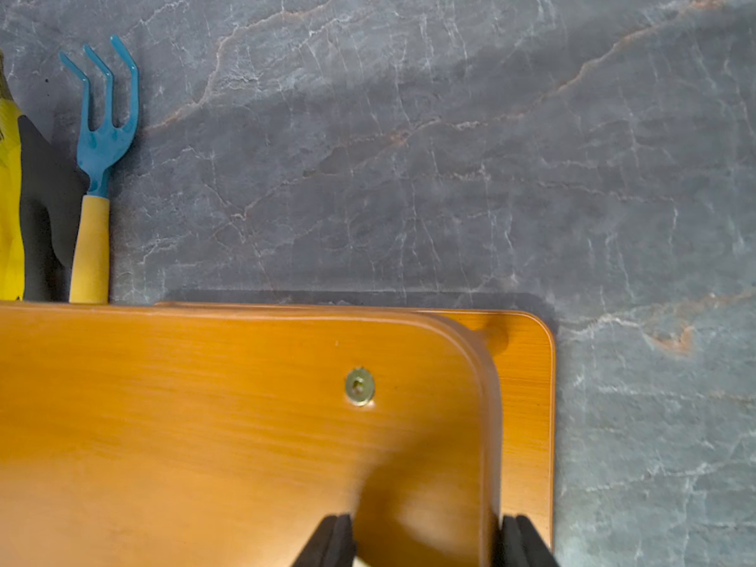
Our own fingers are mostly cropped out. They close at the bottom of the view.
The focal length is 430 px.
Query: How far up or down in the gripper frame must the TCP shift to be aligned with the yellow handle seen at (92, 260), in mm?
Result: You'd move 37 millimetres down.
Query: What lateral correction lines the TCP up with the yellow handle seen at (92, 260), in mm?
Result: 261 millimetres to the left, more or less.
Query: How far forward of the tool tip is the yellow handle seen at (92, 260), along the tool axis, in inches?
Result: Around 9.8 inches to go.
